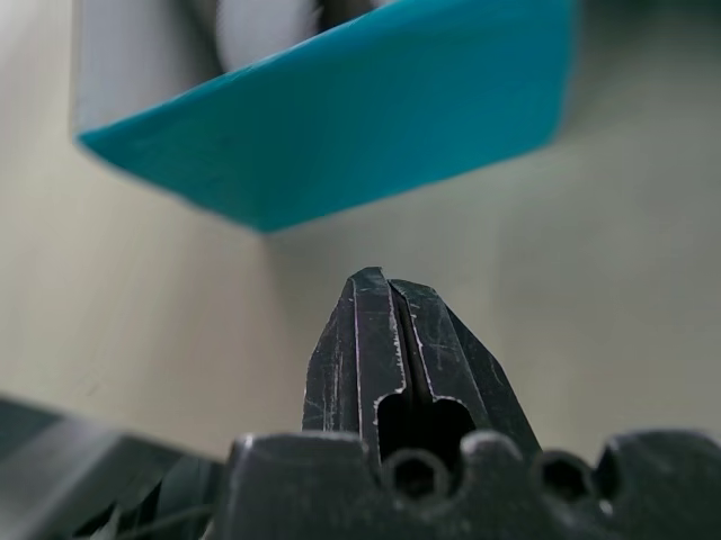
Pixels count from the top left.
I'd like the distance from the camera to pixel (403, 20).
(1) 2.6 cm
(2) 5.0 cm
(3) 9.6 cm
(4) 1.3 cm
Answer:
(3)
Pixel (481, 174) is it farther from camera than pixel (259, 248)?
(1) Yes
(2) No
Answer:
(2)
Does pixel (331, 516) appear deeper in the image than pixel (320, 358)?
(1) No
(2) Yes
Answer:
(1)
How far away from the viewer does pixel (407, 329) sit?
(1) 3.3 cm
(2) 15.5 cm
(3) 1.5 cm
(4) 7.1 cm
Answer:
(4)
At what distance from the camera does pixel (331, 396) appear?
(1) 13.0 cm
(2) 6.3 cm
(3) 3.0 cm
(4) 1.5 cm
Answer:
(2)
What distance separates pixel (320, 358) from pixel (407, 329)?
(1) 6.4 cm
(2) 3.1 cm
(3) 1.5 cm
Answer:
(3)
